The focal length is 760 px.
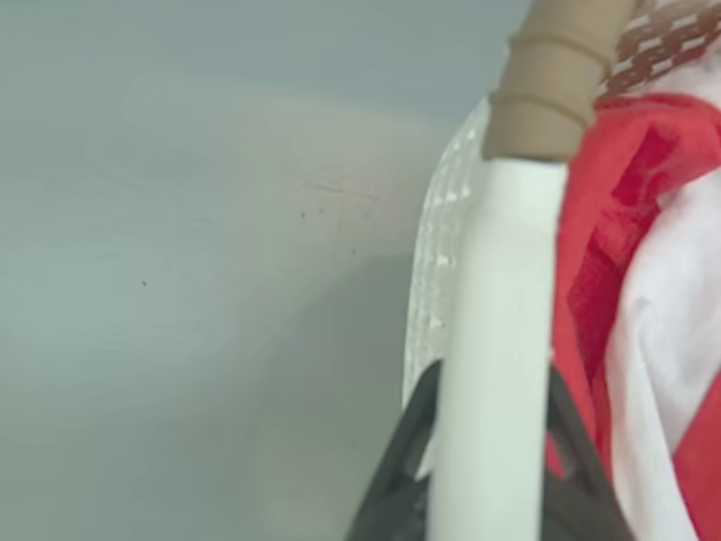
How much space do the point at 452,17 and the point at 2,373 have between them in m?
0.32

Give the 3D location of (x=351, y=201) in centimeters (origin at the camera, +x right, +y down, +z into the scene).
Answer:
(-0.3, -3.9, 45.9)

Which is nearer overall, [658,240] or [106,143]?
[658,240]

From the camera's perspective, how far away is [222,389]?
1.431 feet

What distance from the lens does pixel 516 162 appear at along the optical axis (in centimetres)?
8.5

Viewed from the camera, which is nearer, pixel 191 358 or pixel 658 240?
pixel 658 240

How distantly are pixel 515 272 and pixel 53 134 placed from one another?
39.8 cm

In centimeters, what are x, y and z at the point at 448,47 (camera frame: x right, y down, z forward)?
(5.5, -13.3, 46.9)

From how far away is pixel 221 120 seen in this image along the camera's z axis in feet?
1.48

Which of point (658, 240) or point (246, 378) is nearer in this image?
point (658, 240)

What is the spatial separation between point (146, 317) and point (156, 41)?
0.493 ft

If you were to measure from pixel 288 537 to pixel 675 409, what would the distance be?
0.35 metres

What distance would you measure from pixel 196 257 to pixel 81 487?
0.451ft

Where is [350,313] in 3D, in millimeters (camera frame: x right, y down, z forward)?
(-4, 26, 454)

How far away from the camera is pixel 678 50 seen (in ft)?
0.50

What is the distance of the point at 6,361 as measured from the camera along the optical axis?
0.42m

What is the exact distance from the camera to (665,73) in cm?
14.1

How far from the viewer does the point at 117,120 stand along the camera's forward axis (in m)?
0.44

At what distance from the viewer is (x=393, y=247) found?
46.2 cm

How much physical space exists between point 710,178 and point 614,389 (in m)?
0.04

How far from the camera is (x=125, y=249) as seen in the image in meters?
0.43
